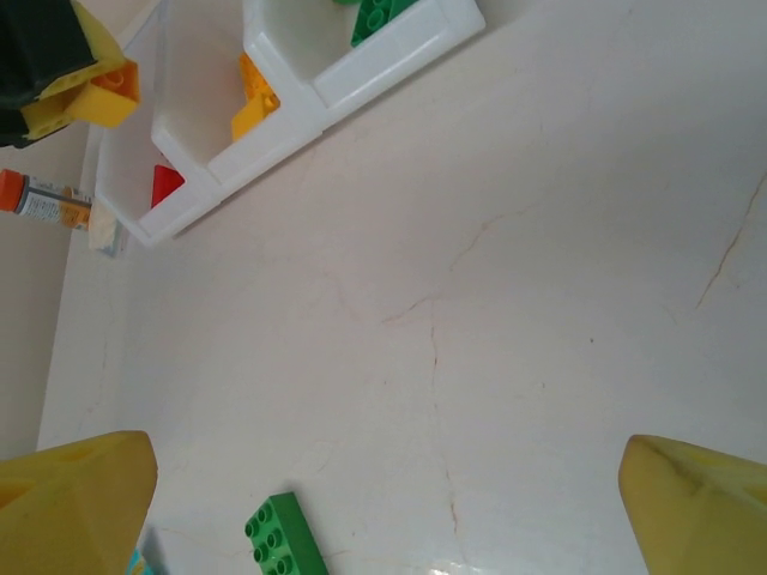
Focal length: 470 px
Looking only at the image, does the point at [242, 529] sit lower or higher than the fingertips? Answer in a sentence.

The point at [242, 529] is lower in the image.

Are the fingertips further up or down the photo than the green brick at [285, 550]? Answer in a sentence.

The fingertips are further up in the photo.

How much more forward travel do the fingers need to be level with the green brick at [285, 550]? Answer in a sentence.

For the fingertips to be even with the green brick at [285, 550], the arm must advance 10.6 centimetres.

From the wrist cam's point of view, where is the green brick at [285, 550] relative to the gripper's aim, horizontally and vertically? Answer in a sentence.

The horizontal and vertical correction to target the green brick at [285, 550] is 5.8 centimetres left and 18.8 centimetres down.

